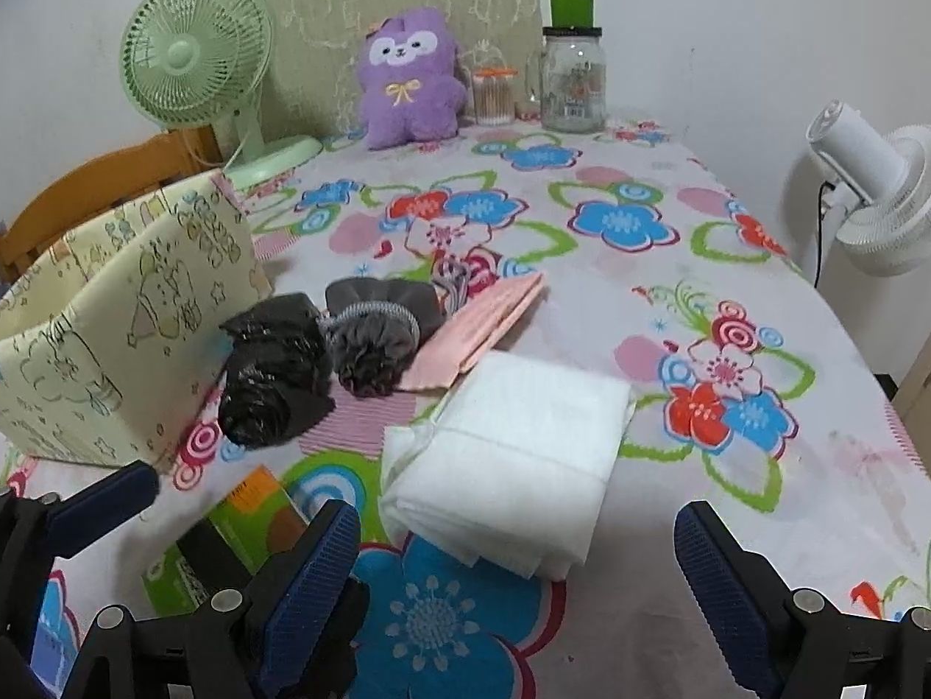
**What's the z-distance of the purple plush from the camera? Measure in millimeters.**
around 460 mm

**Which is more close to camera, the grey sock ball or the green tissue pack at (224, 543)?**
the green tissue pack

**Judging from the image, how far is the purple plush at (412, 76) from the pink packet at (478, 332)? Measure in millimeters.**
around 456 mm

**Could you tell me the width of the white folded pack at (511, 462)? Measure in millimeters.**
around 75 mm

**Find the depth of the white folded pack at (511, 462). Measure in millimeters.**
around 149 mm

